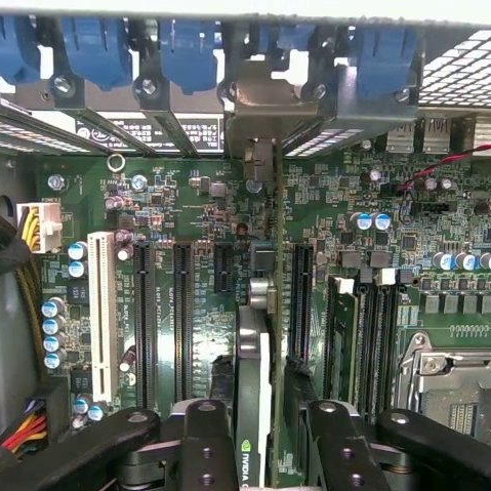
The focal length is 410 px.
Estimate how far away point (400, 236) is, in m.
0.213
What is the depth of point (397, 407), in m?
0.223
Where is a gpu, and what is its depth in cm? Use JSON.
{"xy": [254, 395], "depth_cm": 13.7}
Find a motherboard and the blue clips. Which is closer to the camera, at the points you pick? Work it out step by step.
Motherboard: pixel (445, 204), depth ≈ 20.3 cm
Blue clips: pixel (183, 46), depth ≈ 8.2 cm
Depths: 8.2 < 20.3
Answer: blue clips
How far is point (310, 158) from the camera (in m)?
0.203
